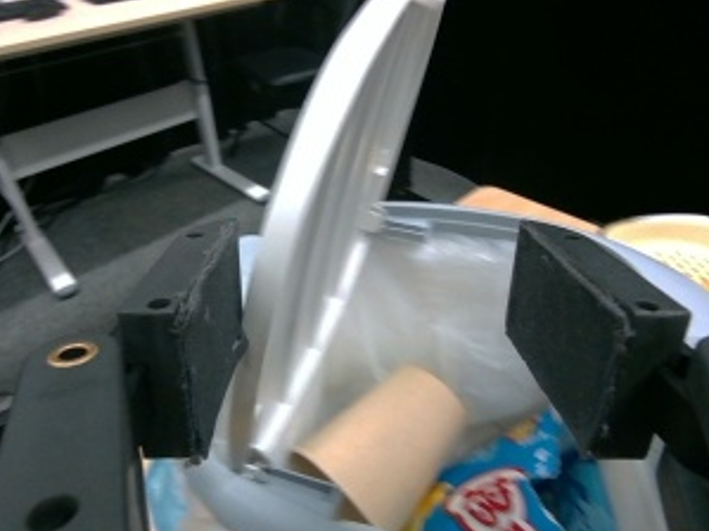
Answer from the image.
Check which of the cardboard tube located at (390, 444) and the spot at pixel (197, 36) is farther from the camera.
spot at pixel (197, 36)
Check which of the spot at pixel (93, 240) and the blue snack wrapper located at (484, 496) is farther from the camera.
spot at pixel (93, 240)
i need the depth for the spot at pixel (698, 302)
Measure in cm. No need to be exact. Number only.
21
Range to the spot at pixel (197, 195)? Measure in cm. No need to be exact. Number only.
213
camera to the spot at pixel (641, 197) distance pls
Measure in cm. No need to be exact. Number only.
103
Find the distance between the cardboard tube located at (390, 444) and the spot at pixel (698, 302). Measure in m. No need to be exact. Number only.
0.15
